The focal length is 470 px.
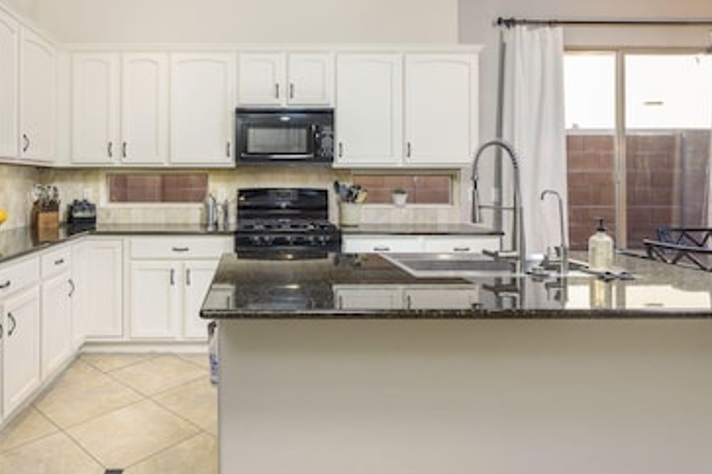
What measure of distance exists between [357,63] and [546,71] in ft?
5.17

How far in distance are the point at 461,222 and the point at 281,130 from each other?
174 centimetres

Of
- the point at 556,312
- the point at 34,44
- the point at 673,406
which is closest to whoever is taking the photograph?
the point at 556,312

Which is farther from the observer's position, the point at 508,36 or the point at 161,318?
the point at 508,36

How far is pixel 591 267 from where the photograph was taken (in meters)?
2.02

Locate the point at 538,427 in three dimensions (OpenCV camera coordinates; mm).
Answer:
(558, 606, 1793)

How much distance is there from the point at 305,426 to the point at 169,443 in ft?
3.47

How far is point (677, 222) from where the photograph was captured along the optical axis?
469cm

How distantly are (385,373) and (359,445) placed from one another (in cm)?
26

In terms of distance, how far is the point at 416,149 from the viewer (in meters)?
3.81

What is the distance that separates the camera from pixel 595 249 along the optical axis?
199cm

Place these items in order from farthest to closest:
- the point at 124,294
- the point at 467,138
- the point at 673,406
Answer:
the point at 467,138, the point at 124,294, the point at 673,406

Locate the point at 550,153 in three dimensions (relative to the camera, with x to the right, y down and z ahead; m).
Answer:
(1.50, -0.72, 4.15)

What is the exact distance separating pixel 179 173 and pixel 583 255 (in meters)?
2.85

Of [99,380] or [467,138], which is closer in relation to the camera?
[99,380]

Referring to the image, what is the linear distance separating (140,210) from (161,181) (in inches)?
12.2

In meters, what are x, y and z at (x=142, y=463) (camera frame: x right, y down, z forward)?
(-0.99, 1.02, 2.12)

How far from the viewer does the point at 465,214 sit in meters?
4.24

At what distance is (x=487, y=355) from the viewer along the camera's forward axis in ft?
5.64

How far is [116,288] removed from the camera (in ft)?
10.4

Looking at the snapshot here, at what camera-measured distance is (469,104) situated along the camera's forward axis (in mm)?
3832

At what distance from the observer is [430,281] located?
1.76 metres

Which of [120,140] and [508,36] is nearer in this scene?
[120,140]
